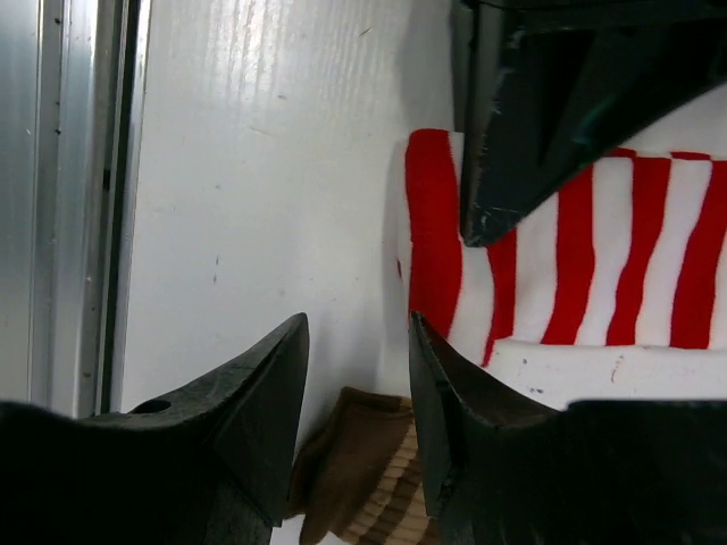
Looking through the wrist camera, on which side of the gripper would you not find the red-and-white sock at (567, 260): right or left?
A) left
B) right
A
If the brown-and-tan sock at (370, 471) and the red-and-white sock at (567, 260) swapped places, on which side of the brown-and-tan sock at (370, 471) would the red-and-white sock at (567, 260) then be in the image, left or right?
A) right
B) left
B
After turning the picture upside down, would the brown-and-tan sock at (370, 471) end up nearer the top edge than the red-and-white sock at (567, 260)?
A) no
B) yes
B
